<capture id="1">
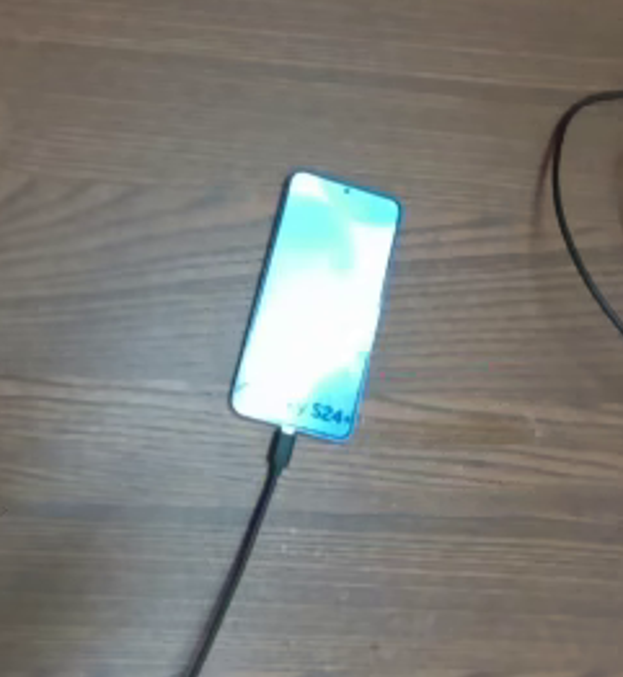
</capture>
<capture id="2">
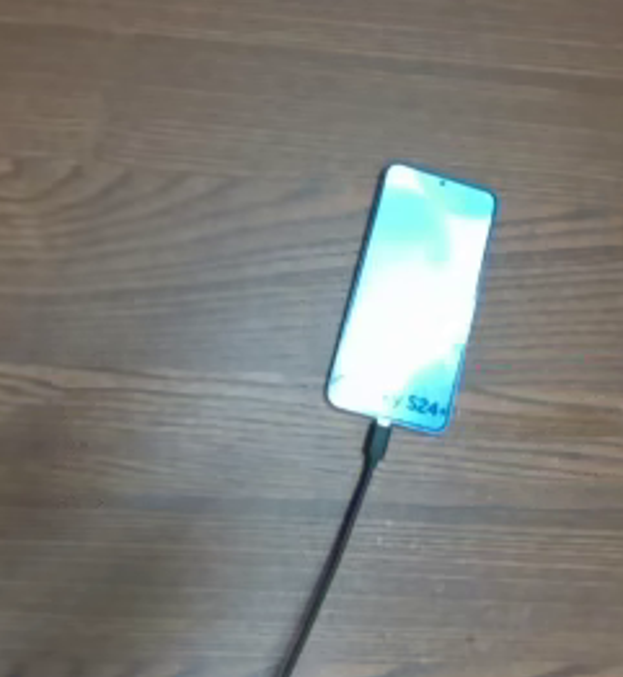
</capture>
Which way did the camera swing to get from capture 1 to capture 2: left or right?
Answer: left
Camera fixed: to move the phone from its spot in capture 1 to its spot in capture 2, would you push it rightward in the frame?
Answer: yes
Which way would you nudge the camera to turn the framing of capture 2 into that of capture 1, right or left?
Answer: right
